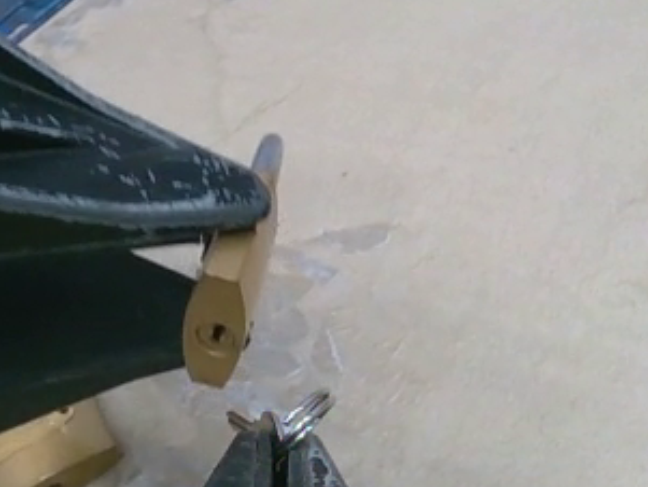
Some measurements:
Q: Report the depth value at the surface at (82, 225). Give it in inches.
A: about 5.8 inches
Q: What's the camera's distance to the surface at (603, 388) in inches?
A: about 11.0 inches
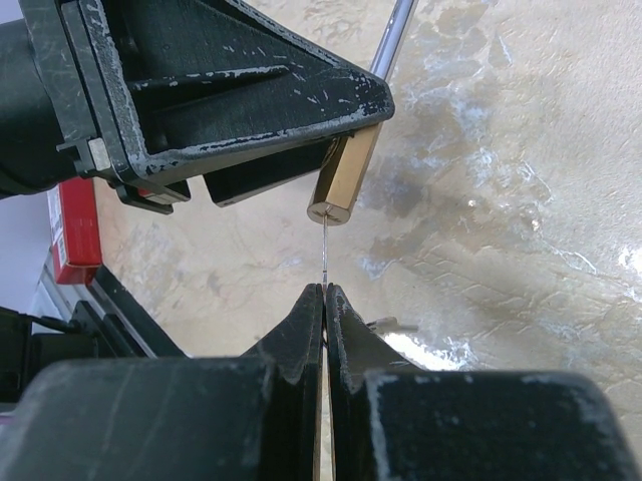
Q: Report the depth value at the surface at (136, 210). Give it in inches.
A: about 18.3 inches
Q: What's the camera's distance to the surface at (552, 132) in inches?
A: about 7.4 inches
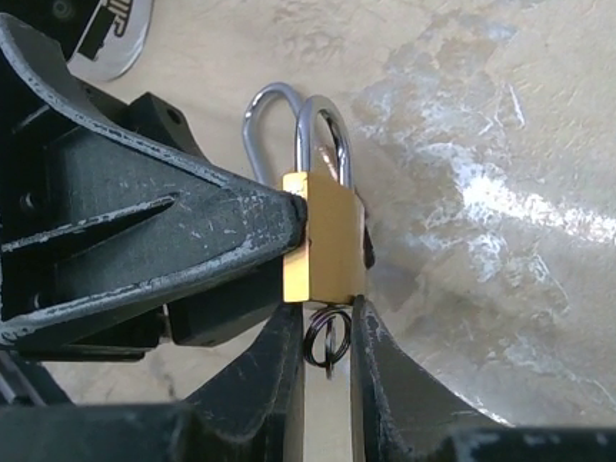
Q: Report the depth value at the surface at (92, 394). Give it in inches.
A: about 16.5 inches
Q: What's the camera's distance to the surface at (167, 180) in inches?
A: about 5.8 inches
